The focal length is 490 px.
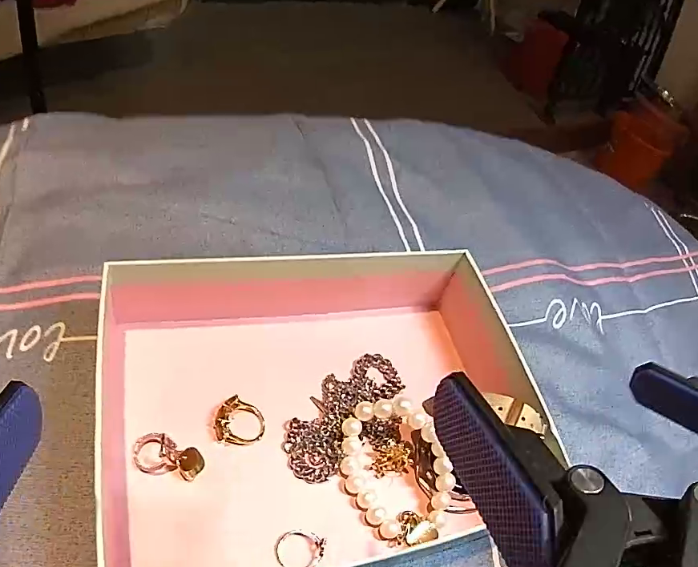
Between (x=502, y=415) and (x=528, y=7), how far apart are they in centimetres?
310.1

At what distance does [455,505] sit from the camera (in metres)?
0.228

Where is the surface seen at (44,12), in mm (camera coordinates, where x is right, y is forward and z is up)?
(-763, 954, 711)

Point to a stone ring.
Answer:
(167, 455)

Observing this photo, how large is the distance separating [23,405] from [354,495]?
170mm

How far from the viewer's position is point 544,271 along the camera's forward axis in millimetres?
351

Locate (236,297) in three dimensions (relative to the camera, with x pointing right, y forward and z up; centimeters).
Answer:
(-5.9, 25.6, -0.8)

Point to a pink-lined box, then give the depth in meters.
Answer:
(287, 265), 0.246 meters

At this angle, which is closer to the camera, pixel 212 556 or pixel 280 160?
pixel 212 556

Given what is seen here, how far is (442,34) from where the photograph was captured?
2304mm

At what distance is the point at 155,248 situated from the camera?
29.5cm

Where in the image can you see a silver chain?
[329,418]

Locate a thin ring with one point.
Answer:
(298, 551)

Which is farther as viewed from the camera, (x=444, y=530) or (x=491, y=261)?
(x=491, y=261)

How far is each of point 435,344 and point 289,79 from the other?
1539 millimetres

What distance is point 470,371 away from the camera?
0.281 metres

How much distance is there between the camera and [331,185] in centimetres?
37.2

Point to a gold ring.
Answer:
(239, 420)

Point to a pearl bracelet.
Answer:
(359,482)

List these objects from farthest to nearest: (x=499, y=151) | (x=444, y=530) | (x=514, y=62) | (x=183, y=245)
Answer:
(x=514, y=62) → (x=499, y=151) → (x=183, y=245) → (x=444, y=530)

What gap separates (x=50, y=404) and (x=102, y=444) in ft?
0.252

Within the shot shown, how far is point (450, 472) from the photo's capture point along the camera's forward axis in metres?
0.230

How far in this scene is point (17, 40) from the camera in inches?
37.43
